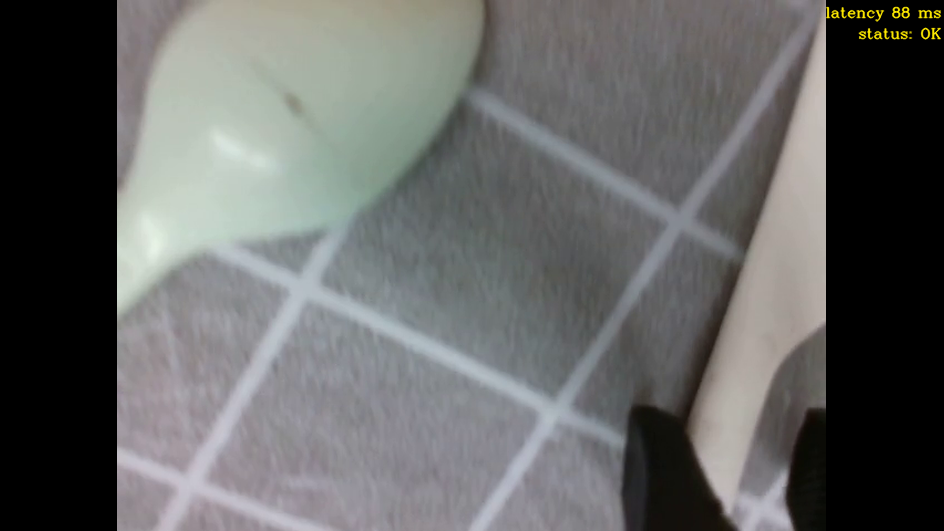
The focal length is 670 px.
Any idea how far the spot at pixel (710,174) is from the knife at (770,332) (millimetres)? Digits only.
30
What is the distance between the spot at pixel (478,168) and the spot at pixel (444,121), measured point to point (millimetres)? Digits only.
9
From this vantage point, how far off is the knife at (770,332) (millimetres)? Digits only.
120
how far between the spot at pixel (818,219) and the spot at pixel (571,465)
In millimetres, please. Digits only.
61
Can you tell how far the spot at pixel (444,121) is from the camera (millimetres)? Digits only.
105
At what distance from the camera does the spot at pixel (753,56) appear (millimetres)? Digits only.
113
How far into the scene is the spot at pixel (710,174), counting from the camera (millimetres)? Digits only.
116
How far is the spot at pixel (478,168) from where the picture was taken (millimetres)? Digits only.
109
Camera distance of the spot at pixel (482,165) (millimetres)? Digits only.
109
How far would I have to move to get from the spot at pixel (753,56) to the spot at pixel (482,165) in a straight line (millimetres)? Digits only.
49
